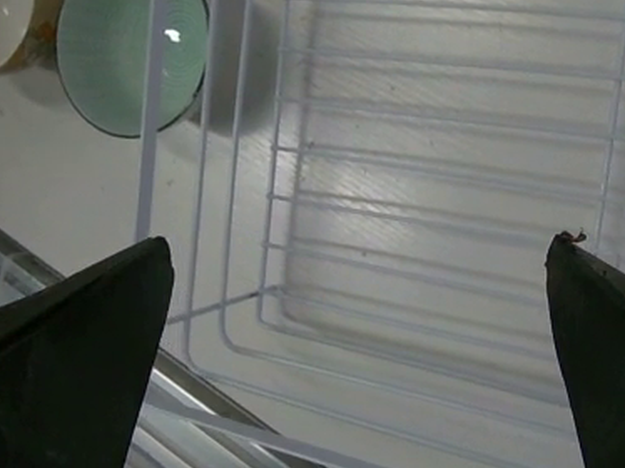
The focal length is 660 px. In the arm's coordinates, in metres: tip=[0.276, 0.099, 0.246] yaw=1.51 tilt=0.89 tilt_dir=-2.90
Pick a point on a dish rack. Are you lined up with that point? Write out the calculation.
Dish rack: pixel (538, 14)
Spot straight below the gripper: (519, 193)
Offset right in the image ≈ 0.010 m
Offset up in the image ≈ 0.099 m
Image right, in the arm's axes = (cos(yaw), sin(yaw)) = (cos(1.51), sin(1.51)) = (0.061, 0.998)
Image up, in the arm's axes = (-sin(yaw), cos(yaw)) = (-0.998, 0.061)
Move = offset right × image right + offset up × image up = 0.010 × (0.061, 0.998) + 0.099 × (-0.998, 0.061) = (-0.098, 0.016) m
New position = tip + move = (0.276, 0.099) + (-0.098, 0.016) = (0.178, 0.115) m
Length of the move = √((-0.098)² + 0.016²) = 0.099 m
Lined up (within 0.02 m)? 0.099 ≥ 0.02, so no
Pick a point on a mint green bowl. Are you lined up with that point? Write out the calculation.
Mint green bowl: pixel (104, 17)
Spot straight below the gripper: (519, 193)
Offset right in the image ≈ -0.254 m
Offset up in the image ≈ 0.109 m
Image right, in the arm's axes = (cos(yaw), sin(yaw)) = (cos(1.51), sin(1.51)) = (0.061, 0.998)
Image up, in the arm's axes = (-sin(yaw), cos(yaw)) = (-0.998, 0.061)
Move = offset right × image right + offset up × image up = -0.254 × (0.061, 0.998) + 0.109 × (-0.998, 0.061) = (-0.124, -0.247) m
New position = tip + move = (0.276, 0.099) + (-0.124, -0.247) = (0.152, -0.148) m
Length of the move = √((-0.124)² + (-0.247)²) = 0.276 m
Lined up (within 0.02 m)? 0.276 ≥ 0.02, so no
